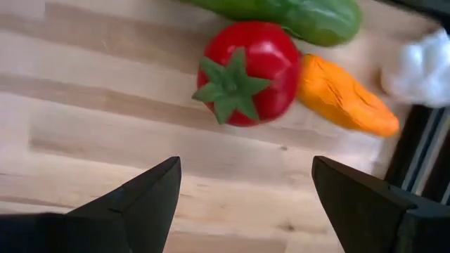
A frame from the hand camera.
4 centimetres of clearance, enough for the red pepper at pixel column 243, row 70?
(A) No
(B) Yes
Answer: (A)
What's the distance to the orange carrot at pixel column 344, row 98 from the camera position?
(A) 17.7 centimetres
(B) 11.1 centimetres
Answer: (A)
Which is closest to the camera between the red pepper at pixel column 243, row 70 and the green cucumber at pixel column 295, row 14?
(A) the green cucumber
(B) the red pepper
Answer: (B)
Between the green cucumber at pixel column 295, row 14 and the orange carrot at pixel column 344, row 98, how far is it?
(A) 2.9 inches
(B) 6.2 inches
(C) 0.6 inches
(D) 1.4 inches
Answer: (A)
